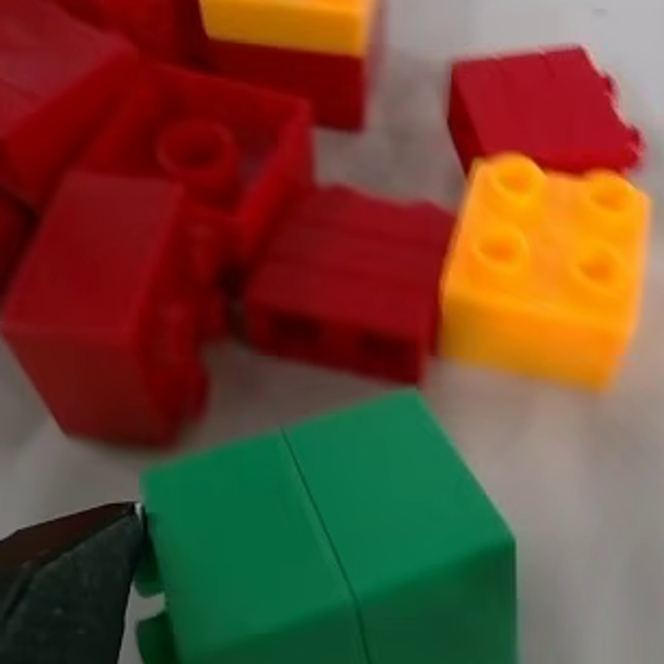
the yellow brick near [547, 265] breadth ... 33 millimeters
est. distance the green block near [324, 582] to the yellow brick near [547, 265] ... 75 millimeters
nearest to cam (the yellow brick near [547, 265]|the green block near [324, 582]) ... the green block
